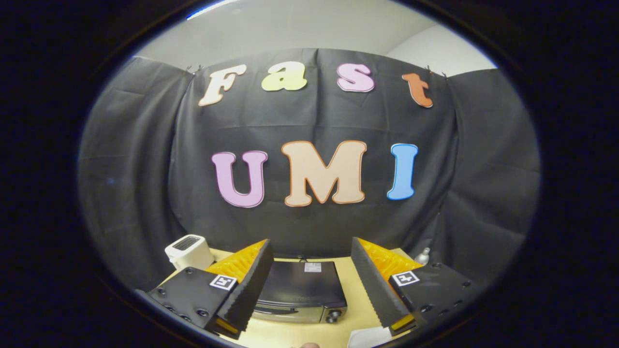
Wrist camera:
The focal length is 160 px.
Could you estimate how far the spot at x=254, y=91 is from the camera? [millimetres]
about 653 millimeters
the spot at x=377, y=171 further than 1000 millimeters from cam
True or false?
false
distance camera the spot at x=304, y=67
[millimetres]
about 637 millimeters
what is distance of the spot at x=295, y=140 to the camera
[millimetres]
about 675 millimeters
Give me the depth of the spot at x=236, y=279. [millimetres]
about 66 millimeters
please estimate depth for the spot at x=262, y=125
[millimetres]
about 670 millimeters
